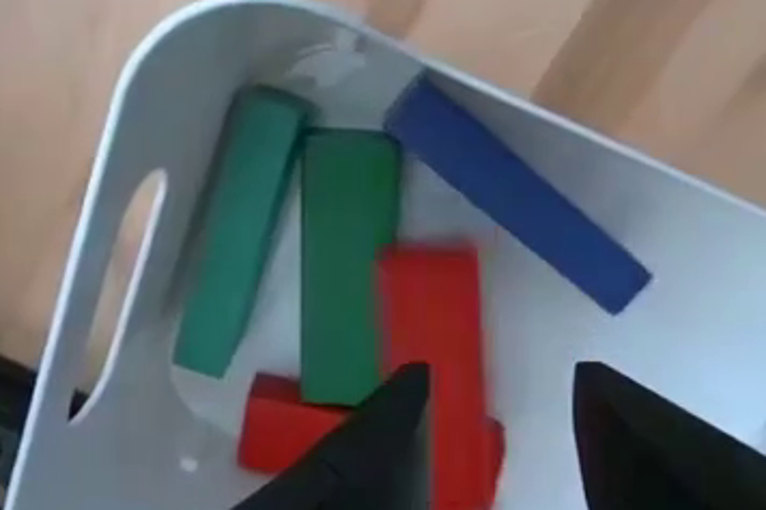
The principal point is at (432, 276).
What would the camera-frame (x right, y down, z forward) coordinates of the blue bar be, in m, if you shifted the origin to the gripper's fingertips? 0.009, -0.038, 0.053
